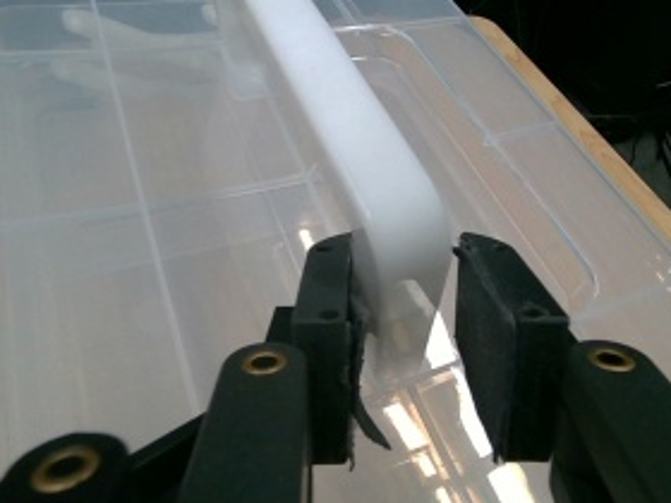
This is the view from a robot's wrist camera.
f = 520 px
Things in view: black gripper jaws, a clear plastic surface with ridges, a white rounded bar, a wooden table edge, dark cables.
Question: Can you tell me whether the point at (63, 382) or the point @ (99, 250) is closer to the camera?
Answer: The point at (63, 382)

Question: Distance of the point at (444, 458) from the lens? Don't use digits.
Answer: Two hundred seventy-one millimetres

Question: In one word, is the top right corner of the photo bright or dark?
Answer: Dark

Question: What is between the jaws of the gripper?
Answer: The end of a white rounded bar

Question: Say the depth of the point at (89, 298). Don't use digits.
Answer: Two hundred seventy-seven millimetres

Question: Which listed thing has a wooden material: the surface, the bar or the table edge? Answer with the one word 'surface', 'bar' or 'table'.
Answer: table

